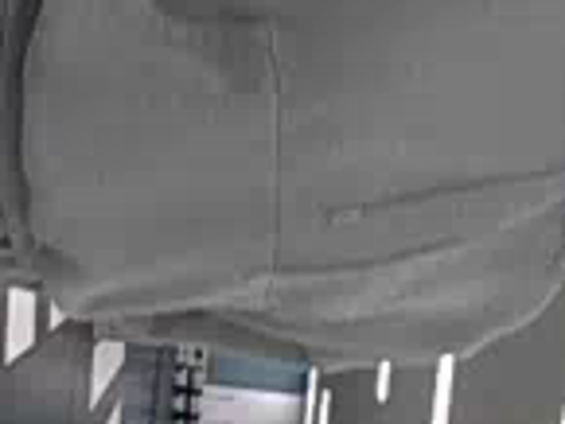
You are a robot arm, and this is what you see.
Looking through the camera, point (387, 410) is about 8.54 m away.
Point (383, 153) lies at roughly 0.64 m from the camera.
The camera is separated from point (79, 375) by 6.09 m.
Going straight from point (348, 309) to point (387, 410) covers 8.09 m.
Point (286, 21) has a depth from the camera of 0.61 m.
